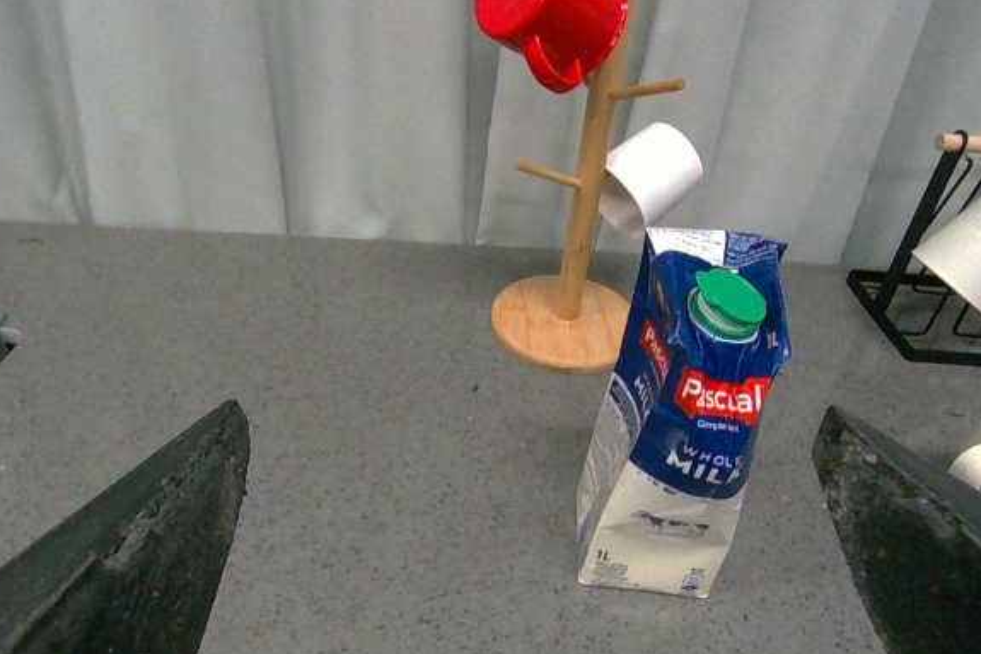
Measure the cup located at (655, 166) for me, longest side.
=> around 9.2 centimeters
